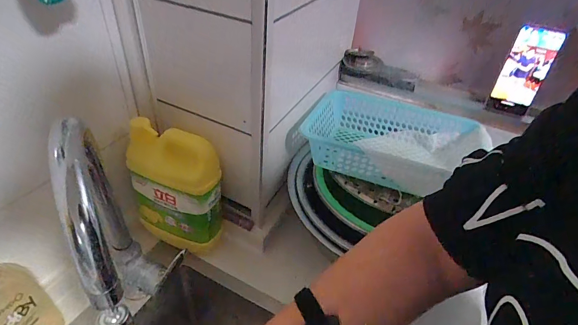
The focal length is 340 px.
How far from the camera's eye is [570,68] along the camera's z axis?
58.1 cm

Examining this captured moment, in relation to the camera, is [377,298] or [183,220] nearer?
[377,298]

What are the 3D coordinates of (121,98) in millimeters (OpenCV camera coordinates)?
(-250, -96, 507)

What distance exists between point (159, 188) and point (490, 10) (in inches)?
25.02

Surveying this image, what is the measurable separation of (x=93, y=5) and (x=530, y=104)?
2.369 ft

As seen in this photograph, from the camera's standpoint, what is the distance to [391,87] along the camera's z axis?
0.693 metres

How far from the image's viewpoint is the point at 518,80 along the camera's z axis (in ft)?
2.011

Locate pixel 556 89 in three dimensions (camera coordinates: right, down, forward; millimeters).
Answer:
(475, -130, 601)

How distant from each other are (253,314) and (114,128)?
1.186ft

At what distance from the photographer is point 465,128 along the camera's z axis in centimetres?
61.1

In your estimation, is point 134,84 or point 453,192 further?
point 134,84

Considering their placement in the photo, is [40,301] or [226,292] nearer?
[40,301]

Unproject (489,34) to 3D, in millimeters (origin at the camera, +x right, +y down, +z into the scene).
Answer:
(368, -235, 623)

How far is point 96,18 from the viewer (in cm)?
44.1

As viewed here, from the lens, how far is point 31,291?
0.420m

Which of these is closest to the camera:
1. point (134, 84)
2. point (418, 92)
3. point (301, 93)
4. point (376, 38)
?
point (134, 84)

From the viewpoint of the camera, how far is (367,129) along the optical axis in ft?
2.210

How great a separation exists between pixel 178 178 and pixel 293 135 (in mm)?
212

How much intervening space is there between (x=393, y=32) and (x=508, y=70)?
0.828 ft

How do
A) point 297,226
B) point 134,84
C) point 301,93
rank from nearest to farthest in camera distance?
point 134,84, point 297,226, point 301,93

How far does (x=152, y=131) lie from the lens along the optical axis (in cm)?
49.8

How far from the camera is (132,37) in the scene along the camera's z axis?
477mm

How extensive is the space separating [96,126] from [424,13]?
669 millimetres
